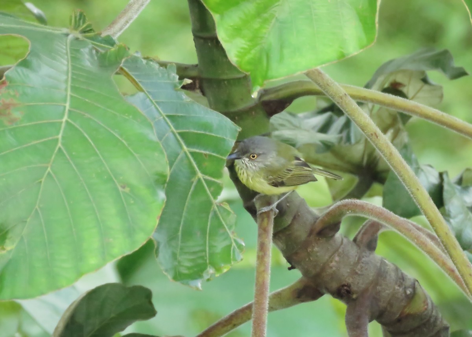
**At what distance from the camera does the thick woody branch near (349, 270) appear?**
538 mm

**How long is the bird near (273, 166) at its longest point?**
107 mm

